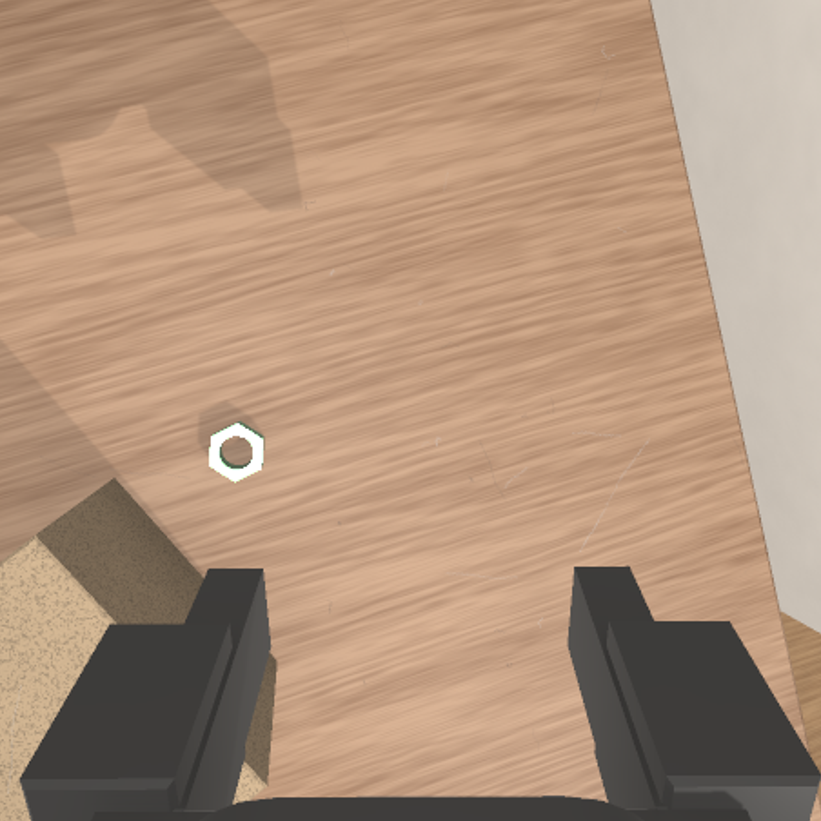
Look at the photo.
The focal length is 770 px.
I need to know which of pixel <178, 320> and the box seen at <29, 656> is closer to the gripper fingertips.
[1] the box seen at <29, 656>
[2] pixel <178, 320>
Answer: [1]
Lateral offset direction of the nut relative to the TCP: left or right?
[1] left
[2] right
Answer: [1]
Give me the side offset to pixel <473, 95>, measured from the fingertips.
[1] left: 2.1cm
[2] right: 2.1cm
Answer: [2]
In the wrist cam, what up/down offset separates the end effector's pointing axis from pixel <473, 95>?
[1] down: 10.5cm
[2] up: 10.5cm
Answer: [2]
